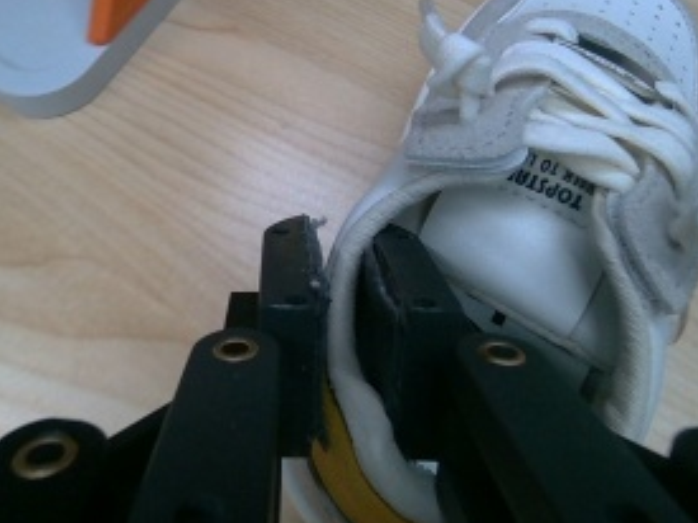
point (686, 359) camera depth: 0.176 meters.
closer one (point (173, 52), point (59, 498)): Point (59, 498).
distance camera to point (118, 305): 0.157 meters.
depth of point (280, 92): 0.185 meters.
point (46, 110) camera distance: 0.168 meters.
